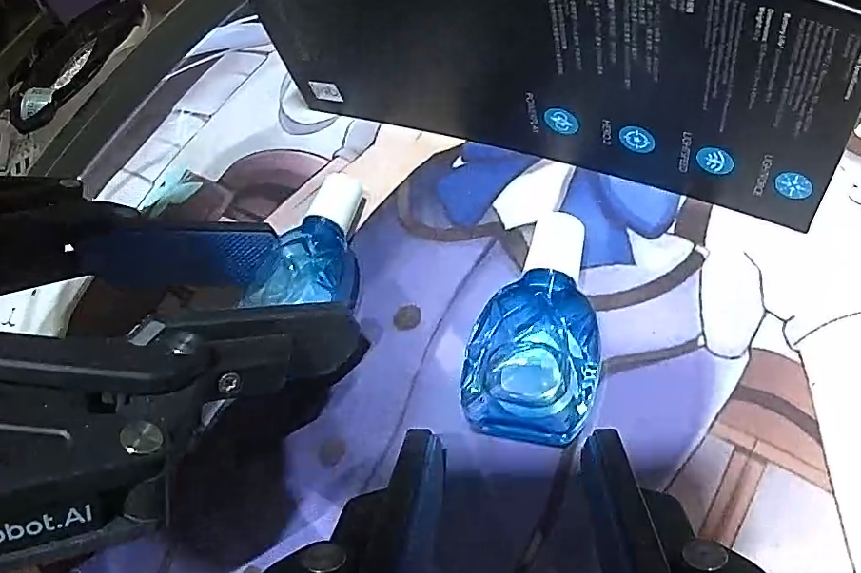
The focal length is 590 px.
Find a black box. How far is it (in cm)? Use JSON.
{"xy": [703, 51], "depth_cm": 11.1}
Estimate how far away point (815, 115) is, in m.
0.111
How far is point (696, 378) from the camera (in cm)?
13.4
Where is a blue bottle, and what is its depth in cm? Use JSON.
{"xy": [534, 343], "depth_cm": 12.5}
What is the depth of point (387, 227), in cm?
16.8
